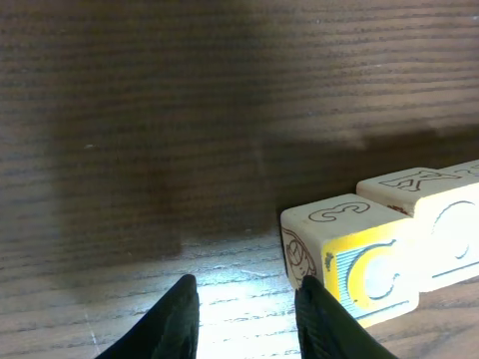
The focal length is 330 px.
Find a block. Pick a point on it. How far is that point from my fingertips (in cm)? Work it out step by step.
Where the fingertips would meet: pixel (242, 294), depth ≈ 9.5 cm
Block: pixel (346, 235), depth ≈ 8.8 cm
Ahead = object depth - fingertip depth = 8.8 - 9.5 = -0.7 cm
Right of the fingertips ≈ 2.8 cm
Down from the fingertips ≈ -1.9 cm
Straight-line distance = sqrt(ahead^2 + right^2 + down^2) = sqrt((-0.7)^2 + 2.8^2 + (-1.9)^2) = 3.5 cm
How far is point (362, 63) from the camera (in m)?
0.114
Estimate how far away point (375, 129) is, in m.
0.119
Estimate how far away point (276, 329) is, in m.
0.122
